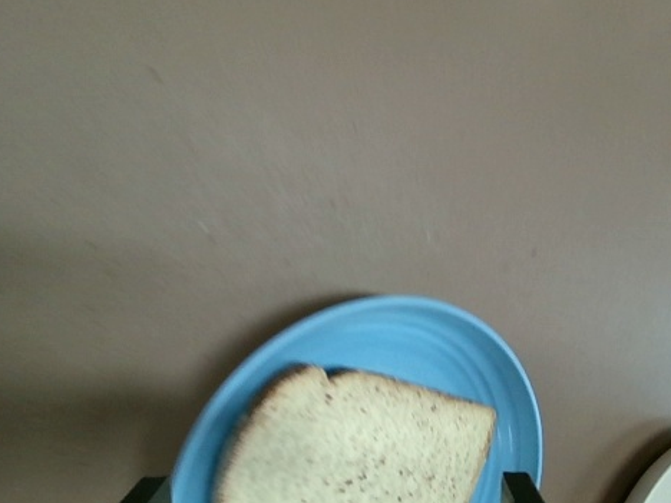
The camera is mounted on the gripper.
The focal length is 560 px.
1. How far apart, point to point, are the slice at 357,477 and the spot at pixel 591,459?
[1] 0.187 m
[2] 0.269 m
[1] 0.187 m
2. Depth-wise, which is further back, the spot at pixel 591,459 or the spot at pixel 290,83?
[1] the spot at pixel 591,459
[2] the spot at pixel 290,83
[1] the spot at pixel 591,459
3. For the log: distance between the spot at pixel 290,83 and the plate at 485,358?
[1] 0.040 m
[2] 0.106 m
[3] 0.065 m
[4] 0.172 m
[4] 0.172 m
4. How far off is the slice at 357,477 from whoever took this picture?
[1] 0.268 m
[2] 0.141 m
[1] 0.268 m
